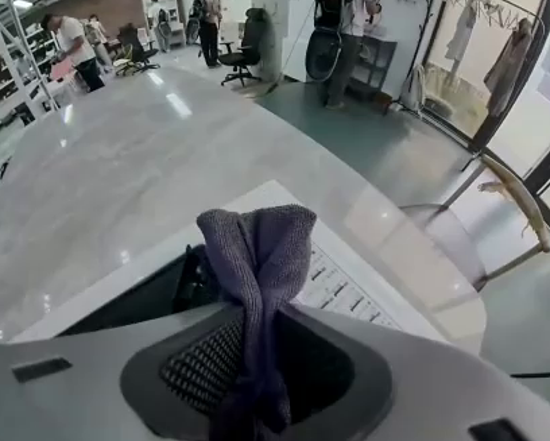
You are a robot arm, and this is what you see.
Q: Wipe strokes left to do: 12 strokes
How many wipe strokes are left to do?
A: 12 strokes
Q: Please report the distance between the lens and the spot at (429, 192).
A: Roughly 134.3 centimeters.
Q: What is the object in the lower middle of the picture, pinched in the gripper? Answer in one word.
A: Cloth
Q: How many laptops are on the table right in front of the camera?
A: One laptop
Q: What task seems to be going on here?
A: Wiping or cleaning a laptop
